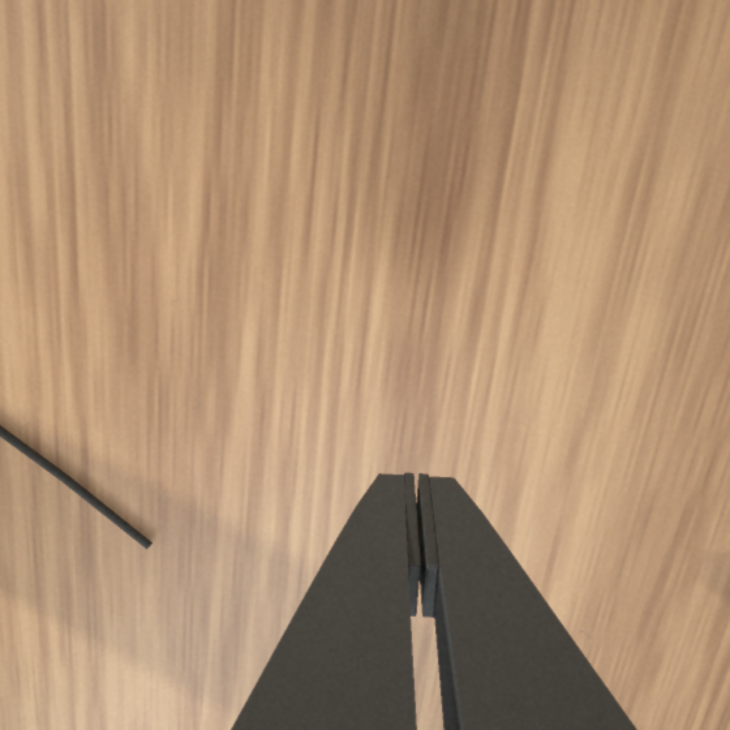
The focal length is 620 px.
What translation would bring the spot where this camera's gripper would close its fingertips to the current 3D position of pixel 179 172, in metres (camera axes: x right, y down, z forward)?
(-0.069, -0.091, 0.036)

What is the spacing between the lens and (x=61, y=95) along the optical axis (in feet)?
0.60

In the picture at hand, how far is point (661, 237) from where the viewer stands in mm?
189

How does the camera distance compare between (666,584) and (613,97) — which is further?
(666,584)

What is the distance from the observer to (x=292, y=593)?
237mm

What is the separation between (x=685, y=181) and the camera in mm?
184

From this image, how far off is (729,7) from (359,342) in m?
0.14

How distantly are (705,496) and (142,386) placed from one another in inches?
7.88

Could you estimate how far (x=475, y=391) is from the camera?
0.21 meters

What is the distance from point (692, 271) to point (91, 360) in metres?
0.20

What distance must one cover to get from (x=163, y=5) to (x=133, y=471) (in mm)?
150

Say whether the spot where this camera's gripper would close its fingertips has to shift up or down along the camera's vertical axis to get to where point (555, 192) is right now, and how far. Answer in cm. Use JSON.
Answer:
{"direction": "up", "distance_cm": 8.4}

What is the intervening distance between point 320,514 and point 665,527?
12.4 centimetres

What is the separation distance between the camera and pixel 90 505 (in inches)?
8.96

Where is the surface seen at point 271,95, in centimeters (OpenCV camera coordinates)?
(-2.7, -7.9, 18.1)

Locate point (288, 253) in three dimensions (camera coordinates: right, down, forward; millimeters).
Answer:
(-24, -35, 195)

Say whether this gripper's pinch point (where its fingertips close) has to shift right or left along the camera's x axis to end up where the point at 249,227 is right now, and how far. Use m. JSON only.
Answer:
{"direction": "left", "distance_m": 0.048}

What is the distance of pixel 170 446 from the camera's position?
0.22m

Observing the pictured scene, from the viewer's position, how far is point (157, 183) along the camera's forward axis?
19.0 centimetres

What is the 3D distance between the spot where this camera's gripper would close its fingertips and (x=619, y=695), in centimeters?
16.4

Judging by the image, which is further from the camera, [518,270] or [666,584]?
[666,584]

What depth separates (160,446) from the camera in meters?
0.22

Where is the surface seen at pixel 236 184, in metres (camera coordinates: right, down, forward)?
(-0.039, -0.055, 0.189)

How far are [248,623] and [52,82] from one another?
0.656 ft

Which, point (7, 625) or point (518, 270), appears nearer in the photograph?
point (518, 270)
